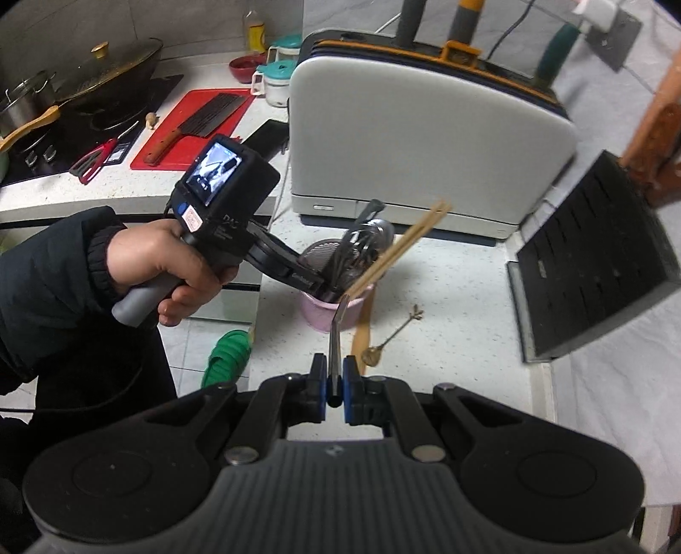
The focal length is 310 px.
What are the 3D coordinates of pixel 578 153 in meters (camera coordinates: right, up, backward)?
(0.341, 0.189, -0.318)

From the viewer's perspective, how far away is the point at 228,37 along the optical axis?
69.6 centimetres

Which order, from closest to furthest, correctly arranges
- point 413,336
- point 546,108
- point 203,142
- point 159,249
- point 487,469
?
1. point 487,469
2. point 159,249
3. point 546,108
4. point 413,336
5. point 203,142

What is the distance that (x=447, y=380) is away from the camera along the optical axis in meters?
0.405

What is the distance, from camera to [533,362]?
370mm

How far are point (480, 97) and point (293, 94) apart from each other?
0.204 metres

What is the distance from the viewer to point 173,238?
235 mm

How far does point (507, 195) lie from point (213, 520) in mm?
493

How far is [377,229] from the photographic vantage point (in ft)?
1.098

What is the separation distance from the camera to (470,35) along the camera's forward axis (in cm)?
24.6

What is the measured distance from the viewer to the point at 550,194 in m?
0.390

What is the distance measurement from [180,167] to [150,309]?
0.411 metres

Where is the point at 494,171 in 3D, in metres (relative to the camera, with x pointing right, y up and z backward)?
(0.216, 0.157, -0.371)

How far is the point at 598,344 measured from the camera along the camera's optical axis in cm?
28.7

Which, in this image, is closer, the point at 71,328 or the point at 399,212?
the point at 71,328

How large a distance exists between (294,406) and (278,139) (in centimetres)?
60.5

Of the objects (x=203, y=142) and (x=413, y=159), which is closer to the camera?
(x=413, y=159)
